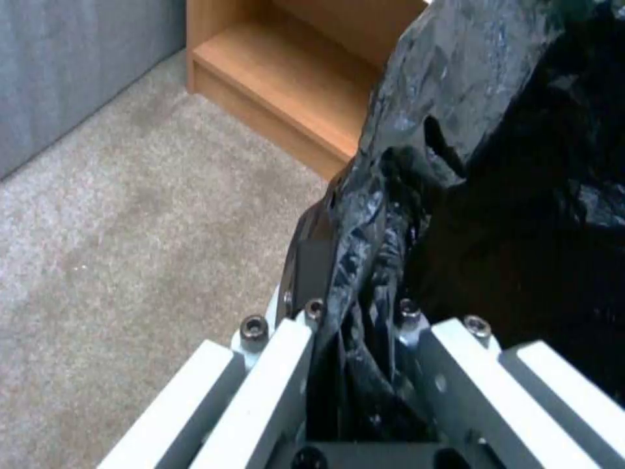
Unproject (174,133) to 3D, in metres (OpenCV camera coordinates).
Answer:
(-0.241, -0.131, 0.557)

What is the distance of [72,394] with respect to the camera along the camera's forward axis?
0.33 m

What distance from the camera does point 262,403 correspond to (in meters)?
0.07

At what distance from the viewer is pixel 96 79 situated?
50.1cm

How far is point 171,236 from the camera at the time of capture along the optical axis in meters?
0.45

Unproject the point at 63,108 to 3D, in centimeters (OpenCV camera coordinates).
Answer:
(-36.3, -13.7, 46.3)

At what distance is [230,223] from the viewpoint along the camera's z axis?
1.624ft

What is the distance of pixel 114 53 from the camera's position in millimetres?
515

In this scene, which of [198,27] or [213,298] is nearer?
[213,298]

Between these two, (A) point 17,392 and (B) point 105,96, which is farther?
(B) point 105,96

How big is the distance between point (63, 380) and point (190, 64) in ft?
1.45

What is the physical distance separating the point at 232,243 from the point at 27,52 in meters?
0.30

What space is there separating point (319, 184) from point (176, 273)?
27.4cm

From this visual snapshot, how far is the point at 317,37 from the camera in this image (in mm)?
736

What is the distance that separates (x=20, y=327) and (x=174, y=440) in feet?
1.34

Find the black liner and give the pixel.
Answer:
(456,182)

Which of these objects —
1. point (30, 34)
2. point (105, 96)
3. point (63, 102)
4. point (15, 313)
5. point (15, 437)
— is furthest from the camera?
point (105, 96)

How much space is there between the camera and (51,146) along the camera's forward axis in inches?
18.50
